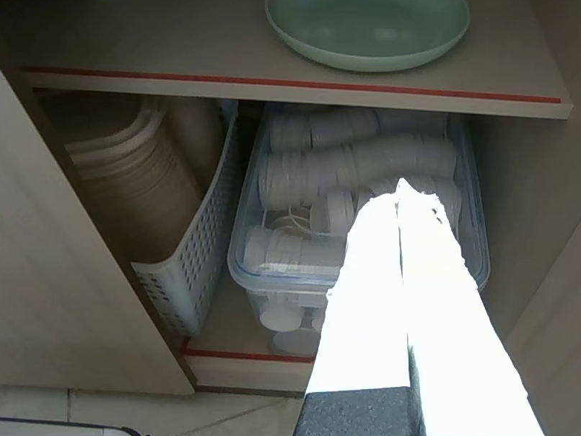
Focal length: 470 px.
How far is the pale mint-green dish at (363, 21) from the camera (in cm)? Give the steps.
Actual size ≈ 19.5 cm
Endpoints: (268, 21), (470, 21)
Size in pixels = 470 − 268 = 202 px
Distance from the camera = focal length × actual size / size in pixels = 470 × 19.5 / 202 = 45.4 cm
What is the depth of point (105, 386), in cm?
68.0
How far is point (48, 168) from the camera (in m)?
0.332
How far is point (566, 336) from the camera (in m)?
0.413
